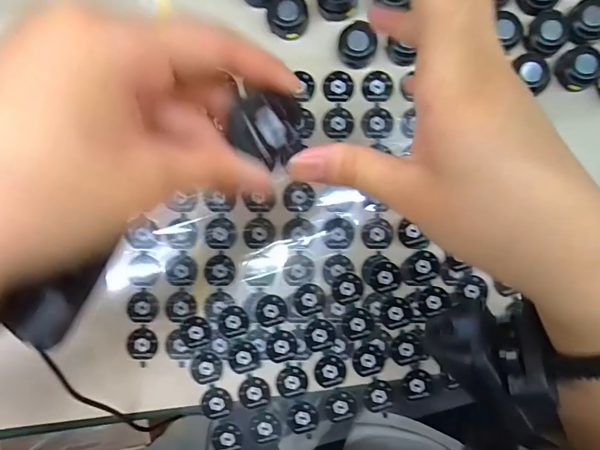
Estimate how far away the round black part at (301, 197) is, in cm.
27.9
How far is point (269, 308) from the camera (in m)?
0.274
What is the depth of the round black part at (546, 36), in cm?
27.3
